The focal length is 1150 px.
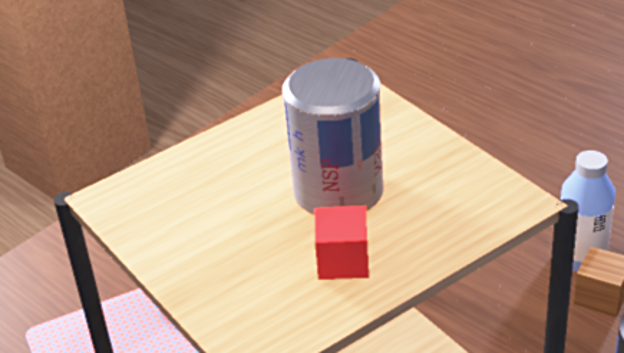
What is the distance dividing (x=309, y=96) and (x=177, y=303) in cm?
18.4

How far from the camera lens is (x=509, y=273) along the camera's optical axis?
125.1 centimetres

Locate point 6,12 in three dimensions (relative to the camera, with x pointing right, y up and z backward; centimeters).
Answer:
(-63.6, 34.2, -236.9)

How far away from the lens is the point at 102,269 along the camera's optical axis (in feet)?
4.262

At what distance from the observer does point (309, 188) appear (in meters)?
0.908

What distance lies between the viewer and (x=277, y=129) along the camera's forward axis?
3.359 feet

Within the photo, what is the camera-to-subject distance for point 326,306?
0.848 meters

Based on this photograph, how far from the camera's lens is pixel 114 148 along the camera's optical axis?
2.733 meters

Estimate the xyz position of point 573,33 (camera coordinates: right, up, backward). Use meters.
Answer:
(0.360, 0.197, -1.613)

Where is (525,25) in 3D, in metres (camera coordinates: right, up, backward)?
(0.300, 0.213, -1.640)

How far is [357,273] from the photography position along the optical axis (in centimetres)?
86.5

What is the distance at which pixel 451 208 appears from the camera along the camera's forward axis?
36.39 inches

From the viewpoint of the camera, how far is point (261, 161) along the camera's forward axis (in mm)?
989
